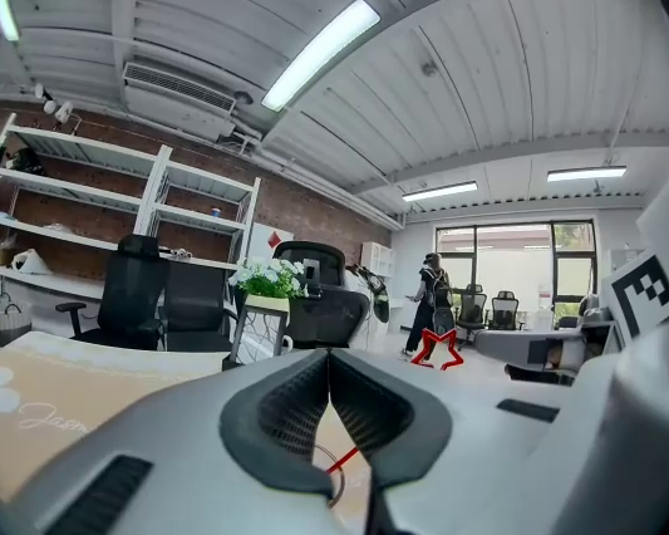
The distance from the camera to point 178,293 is 1.14 m.
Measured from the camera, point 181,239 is 1.74 m away.
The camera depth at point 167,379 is 0.26 m.
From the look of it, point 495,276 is 3.21 m from the camera.
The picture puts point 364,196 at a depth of 3.81 m.
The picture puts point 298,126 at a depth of 1.97 m.
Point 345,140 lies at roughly 2.18 m from the camera.
